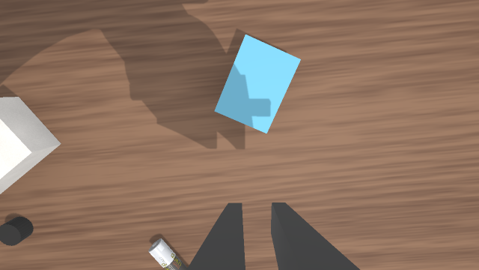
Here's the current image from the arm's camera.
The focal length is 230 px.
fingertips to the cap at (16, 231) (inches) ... 8.8
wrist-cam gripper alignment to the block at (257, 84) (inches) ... right 0.1 / up 2.8
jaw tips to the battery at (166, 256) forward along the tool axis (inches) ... 2.7
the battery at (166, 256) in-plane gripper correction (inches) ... left 2.9 / down 3.0
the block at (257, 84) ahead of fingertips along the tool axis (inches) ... 2.0
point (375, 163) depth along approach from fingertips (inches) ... 2.9
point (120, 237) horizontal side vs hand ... left
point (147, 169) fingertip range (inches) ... 4.7
